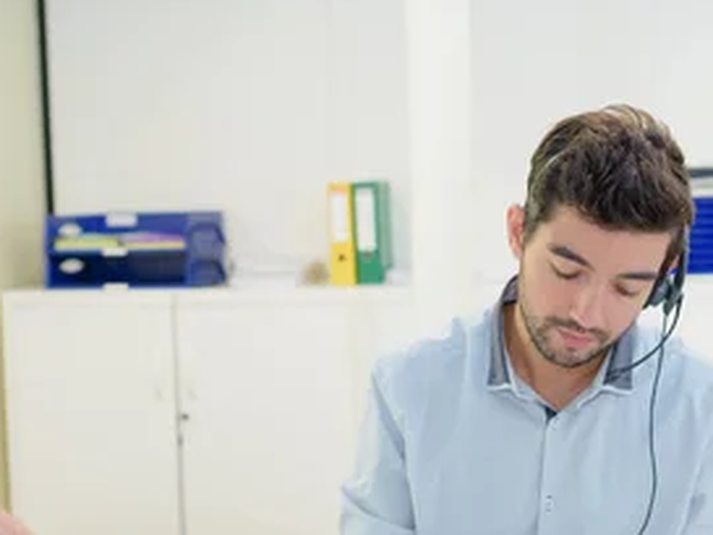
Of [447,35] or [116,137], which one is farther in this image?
[116,137]

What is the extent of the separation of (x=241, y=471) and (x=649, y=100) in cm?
174

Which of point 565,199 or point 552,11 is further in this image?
point 552,11

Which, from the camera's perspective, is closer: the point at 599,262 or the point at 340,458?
the point at 599,262

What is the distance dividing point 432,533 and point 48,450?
298cm

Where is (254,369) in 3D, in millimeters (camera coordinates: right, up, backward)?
(-320, -320, -4640)

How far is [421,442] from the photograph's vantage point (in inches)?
80.6

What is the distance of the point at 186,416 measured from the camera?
470 centimetres

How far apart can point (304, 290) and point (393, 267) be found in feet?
1.52

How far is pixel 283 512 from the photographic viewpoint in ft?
15.2

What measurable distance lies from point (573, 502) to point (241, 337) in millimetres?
2716

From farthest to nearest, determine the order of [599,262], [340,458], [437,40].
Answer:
1. [340,458]
2. [437,40]
3. [599,262]

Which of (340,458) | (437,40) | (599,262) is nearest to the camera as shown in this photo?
(599,262)

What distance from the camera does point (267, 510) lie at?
4.65 m

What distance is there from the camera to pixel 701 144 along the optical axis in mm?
4781

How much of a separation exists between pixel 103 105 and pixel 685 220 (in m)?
3.56

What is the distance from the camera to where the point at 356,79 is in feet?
16.4

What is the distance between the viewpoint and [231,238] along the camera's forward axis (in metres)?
5.12

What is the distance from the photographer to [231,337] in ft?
15.3

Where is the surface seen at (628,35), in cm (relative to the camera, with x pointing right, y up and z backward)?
(85, 73, -480)

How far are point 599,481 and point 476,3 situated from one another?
3.10 m

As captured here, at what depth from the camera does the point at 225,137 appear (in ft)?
16.8

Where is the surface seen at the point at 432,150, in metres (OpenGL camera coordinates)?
(0.19, 0.30, -3.91)
